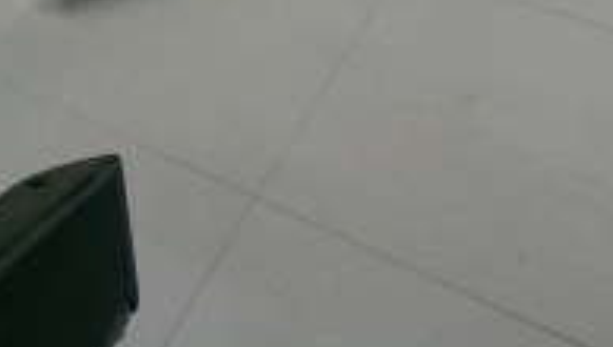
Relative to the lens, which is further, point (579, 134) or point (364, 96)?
point (364, 96)

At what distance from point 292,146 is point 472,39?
64 millimetres

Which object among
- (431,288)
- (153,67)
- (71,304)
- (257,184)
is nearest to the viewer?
(71,304)

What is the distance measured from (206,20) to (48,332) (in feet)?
0.548

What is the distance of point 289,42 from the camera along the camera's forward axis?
219mm

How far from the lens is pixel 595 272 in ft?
0.552

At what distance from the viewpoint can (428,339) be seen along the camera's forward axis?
171 millimetres

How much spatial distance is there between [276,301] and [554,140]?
8.8cm

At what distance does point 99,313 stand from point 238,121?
0.128 m

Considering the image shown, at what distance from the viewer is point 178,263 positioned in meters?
0.196

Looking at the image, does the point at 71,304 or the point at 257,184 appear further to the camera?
the point at 257,184

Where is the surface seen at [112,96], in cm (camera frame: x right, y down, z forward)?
(-6.0, -2.5, 22.5)

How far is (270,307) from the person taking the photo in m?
0.184

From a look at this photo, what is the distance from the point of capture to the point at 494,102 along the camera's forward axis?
0.639 feet

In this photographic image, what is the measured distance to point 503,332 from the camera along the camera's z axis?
0.168 metres

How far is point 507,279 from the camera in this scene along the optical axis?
0.173 metres

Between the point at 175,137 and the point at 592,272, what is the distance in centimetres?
12.5

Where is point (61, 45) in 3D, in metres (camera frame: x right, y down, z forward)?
(-0.079, -0.043, 0.238)

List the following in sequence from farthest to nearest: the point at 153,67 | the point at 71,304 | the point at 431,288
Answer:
the point at 153,67 > the point at 431,288 > the point at 71,304

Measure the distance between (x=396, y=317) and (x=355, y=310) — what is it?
0.011m

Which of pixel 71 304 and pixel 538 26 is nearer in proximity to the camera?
pixel 71 304

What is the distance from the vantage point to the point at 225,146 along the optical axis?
8.18 inches

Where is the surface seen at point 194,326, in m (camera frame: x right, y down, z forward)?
(-0.028, 0.040, 0.187)
